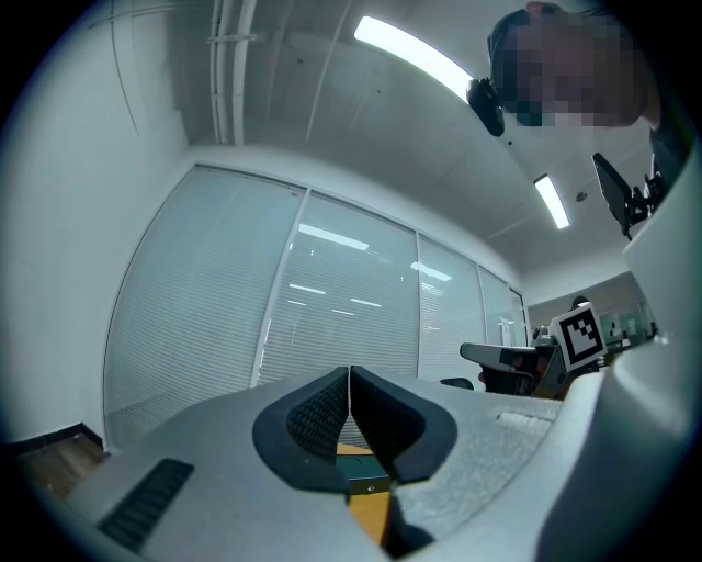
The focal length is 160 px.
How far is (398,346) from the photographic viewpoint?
45.07 inches

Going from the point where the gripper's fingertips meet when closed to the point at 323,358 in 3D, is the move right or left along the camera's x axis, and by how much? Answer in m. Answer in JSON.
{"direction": "left", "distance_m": 0.161}

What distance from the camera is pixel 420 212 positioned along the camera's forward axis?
1804 mm

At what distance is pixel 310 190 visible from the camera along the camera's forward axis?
1.316 m

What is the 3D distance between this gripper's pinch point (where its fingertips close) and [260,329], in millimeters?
950

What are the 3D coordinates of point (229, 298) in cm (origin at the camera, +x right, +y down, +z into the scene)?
(-70.5, 9.5, 86.7)

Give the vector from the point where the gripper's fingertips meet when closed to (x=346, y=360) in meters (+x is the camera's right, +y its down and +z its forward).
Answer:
(-0.023, 0.441, 0.880)

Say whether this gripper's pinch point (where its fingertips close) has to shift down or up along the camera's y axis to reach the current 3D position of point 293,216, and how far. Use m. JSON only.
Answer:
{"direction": "up", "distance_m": 0.552}

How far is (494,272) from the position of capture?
2.059m

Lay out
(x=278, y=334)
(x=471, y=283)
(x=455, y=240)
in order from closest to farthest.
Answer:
(x=278, y=334) < (x=471, y=283) < (x=455, y=240)

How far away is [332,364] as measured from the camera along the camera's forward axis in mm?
952

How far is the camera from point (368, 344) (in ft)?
3.520

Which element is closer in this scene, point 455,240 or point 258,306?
point 258,306

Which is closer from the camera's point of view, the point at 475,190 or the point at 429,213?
the point at 429,213

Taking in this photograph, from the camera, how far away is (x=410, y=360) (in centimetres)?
114.0

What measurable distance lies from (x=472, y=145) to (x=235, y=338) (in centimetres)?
318.0

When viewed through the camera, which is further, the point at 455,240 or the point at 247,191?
the point at 455,240

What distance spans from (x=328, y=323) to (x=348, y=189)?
1252mm

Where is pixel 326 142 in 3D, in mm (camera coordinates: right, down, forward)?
(-266, -1691, 1652)

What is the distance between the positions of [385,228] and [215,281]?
139.9 centimetres

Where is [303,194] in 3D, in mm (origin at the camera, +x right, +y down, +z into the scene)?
(-380, -738, 1286)

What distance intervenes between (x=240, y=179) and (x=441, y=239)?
2.115 meters

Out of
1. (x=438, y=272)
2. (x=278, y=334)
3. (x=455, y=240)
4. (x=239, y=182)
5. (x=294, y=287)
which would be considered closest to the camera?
(x=278, y=334)

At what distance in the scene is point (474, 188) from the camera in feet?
6.658

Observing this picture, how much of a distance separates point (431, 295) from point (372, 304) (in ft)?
2.069

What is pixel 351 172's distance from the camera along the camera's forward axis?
1.598m

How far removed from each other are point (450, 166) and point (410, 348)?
2.475m
